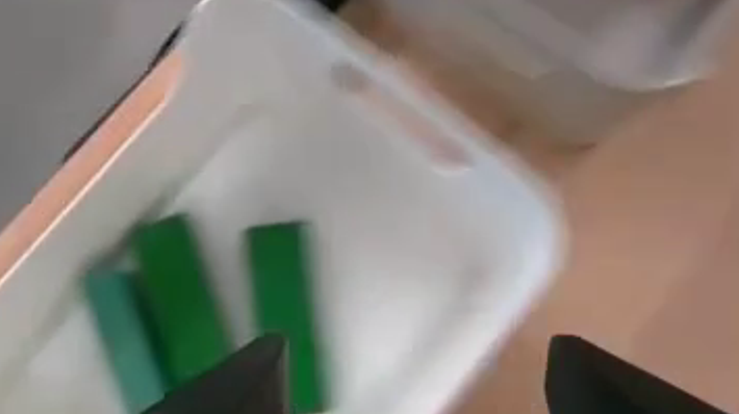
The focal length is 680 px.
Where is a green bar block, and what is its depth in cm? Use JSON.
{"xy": [273, 242], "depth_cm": 26.1}
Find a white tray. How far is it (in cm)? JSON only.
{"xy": [292, 134], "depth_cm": 28.2}
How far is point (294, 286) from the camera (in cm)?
25.9
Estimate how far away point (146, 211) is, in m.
0.27
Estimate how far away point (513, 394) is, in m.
0.26
